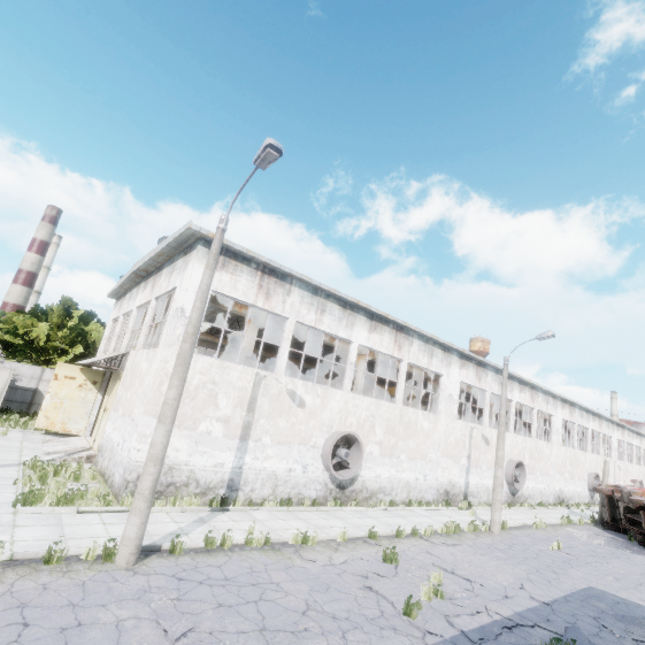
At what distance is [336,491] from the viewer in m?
17.8

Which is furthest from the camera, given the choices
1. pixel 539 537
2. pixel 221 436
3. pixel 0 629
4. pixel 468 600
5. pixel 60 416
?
pixel 60 416

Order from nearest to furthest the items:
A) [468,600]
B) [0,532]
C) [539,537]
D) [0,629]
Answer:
[0,629] < [0,532] < [468,600] < [539,537]

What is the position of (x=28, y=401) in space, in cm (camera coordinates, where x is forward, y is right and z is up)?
(2920, -2267, -615)

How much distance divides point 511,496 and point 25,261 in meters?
98.6

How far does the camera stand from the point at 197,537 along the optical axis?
35.5ft

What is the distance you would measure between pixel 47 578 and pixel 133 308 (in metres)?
16.4

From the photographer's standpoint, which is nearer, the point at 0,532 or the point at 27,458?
the point at 0,532

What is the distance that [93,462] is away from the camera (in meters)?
17.5

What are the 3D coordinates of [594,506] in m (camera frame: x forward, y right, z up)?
(37.71, 28.66, -19.36)

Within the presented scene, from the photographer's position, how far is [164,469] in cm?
1325

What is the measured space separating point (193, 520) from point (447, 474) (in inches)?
660

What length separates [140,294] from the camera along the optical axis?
69.9 feet

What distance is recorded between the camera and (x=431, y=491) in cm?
2212

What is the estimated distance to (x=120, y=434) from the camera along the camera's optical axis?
15221 millimetres

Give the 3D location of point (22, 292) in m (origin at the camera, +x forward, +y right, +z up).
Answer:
(80.46, -63.68, 6.29)

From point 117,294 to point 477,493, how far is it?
2976 cm

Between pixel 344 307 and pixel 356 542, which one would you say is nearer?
pixel 356 542

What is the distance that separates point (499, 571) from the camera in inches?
489

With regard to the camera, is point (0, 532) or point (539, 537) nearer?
point (0, 532)

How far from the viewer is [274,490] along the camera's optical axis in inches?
621

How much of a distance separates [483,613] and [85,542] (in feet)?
32.5

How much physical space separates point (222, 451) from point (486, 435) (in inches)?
793
